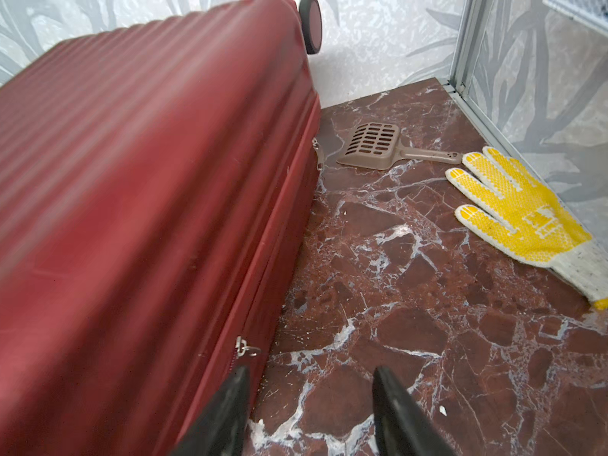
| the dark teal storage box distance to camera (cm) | not in this picture |
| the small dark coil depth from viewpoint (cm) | not in frame |
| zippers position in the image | (244, 349) |
